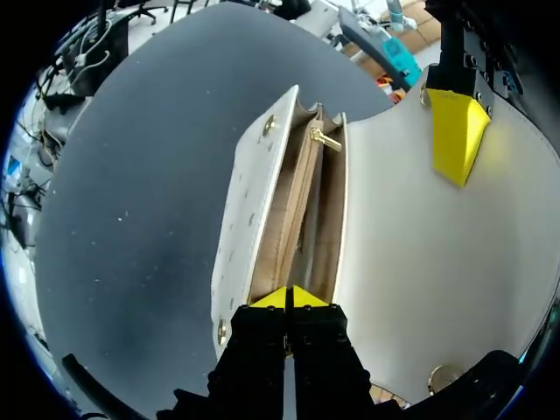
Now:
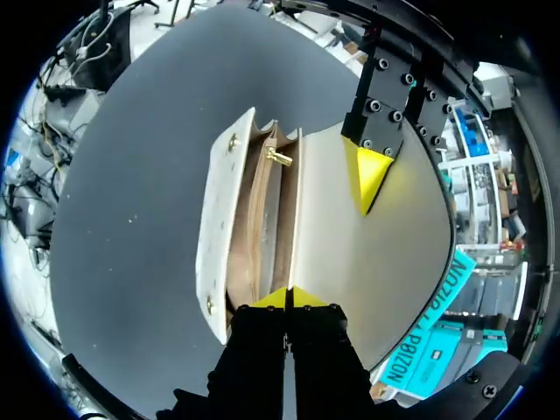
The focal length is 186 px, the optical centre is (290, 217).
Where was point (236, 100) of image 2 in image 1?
[246, 84]
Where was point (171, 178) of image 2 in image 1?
[171, 165]
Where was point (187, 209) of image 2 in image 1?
[190, 203]
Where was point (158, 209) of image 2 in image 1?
[154, 203]
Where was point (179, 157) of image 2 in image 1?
[181, 142]
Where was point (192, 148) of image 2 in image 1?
[196, 131]
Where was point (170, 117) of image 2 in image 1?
[171, 100]
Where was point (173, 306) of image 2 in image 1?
[175, 327]
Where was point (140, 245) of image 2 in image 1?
[131, 249]
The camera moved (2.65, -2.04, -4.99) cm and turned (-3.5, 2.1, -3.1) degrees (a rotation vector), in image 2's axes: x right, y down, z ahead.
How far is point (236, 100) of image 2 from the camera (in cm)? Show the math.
In image 1: (246, 84)
Lens distortion: too large to triangulate
Depth: about 25.6 cm
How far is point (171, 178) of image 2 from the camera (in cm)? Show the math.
In image 1: (171, 165)
Lens distortion: too large to triangulate
Depth: about 20.7 cm
